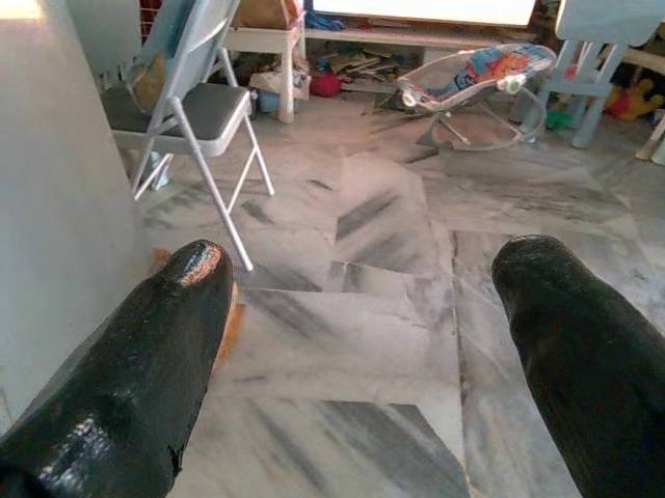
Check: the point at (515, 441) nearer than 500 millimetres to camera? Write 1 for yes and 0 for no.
0
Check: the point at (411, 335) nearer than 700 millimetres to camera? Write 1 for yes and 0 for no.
0
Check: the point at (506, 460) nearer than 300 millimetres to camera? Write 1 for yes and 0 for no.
0
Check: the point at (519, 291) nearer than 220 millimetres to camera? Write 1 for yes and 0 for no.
1
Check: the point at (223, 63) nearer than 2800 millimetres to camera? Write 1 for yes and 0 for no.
1
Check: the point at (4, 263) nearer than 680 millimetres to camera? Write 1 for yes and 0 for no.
1
